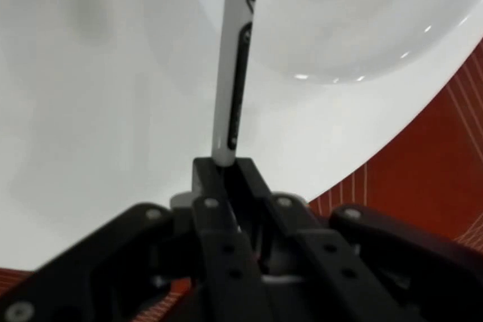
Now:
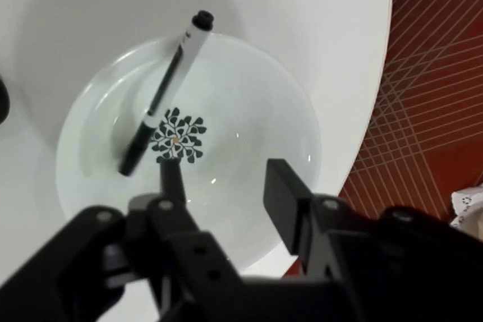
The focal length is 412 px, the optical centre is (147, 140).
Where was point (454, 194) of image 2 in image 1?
out of view
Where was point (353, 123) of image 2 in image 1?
out of view
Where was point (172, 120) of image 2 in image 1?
out of view
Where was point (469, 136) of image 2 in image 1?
out of view
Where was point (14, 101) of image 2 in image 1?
out of view
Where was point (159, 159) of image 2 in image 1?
out of view
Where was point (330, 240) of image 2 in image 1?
on the gripper
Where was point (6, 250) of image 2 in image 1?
[117, 87]
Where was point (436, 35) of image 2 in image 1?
out of view
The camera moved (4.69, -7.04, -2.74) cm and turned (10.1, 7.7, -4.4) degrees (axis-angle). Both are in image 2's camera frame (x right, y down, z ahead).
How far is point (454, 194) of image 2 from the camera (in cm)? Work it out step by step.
In image 1: out of view, so can't triangulate
Depth ≈ 63.6 cm
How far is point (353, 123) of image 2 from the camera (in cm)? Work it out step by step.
In image 1: out of view, so can't triangulate
Depth ≈ 30.2 cm
